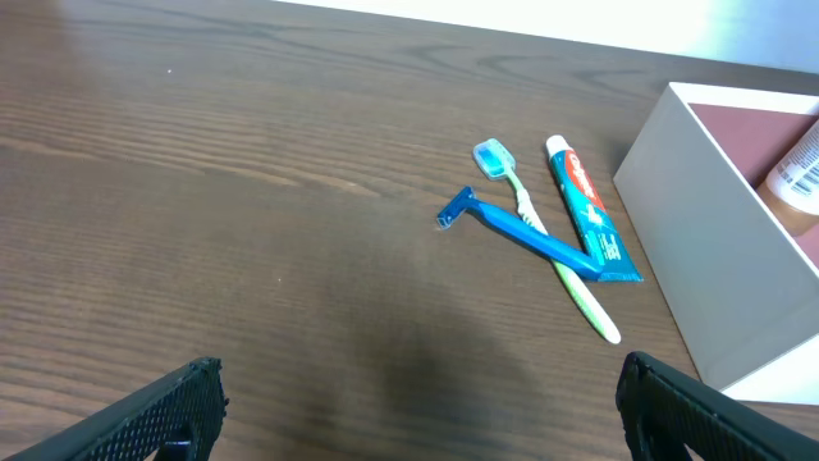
Q1. Imagine wiping the image blank with a sideways stroke beginning at the left border. Does the bottle @ 788,187 vanish ahead of the centre point?
A1. No.

Q2. If someone blew on the bottle @ 788,187 from the side facing the middle of the photo, which way would it drift in the image, left or right?
A2. Right.

